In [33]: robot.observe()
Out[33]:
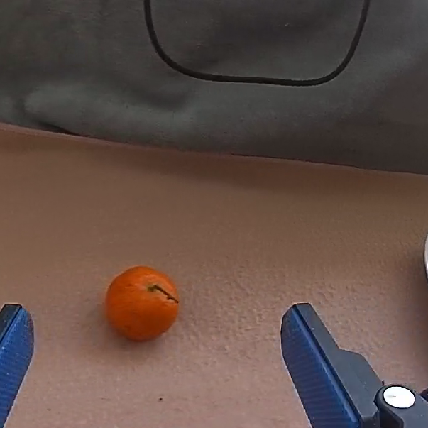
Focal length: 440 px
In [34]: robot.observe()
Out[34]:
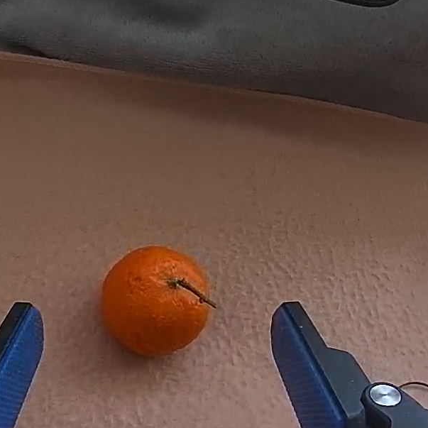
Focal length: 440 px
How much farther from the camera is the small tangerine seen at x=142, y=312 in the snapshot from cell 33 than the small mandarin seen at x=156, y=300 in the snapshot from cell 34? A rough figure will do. 71 mm
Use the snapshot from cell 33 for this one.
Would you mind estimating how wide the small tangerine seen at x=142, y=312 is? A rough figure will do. 37 mm
